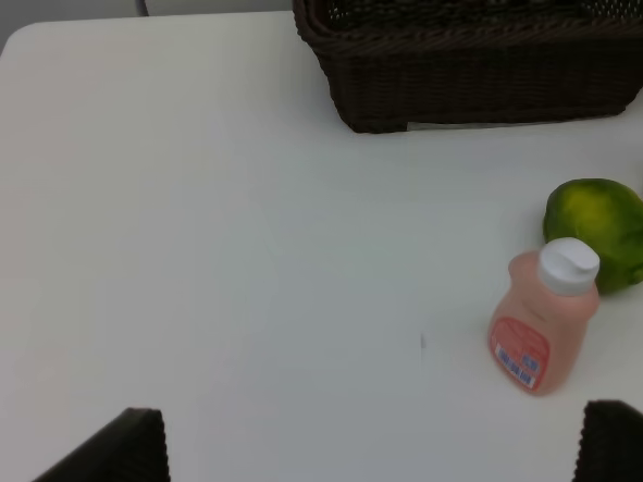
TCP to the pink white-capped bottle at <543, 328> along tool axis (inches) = 7.9
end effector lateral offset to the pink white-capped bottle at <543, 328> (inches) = right: 3.8
